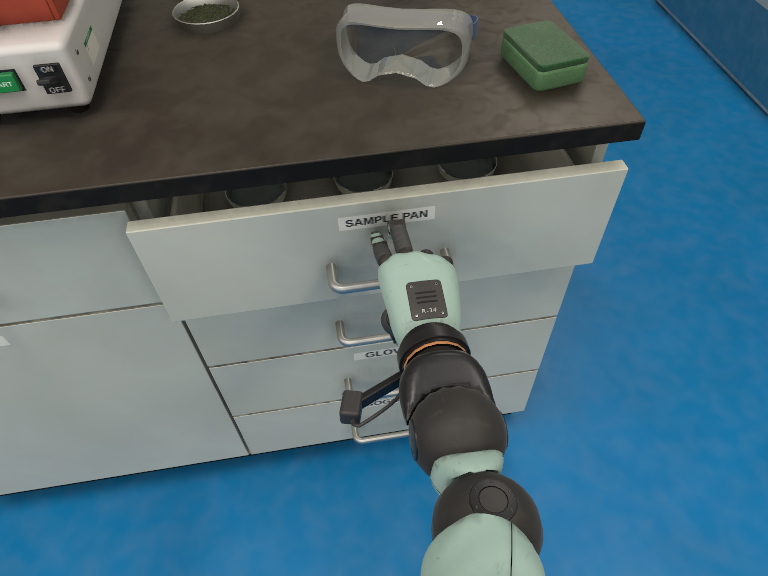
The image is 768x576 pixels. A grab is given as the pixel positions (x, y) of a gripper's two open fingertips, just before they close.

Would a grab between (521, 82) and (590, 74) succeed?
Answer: Yes

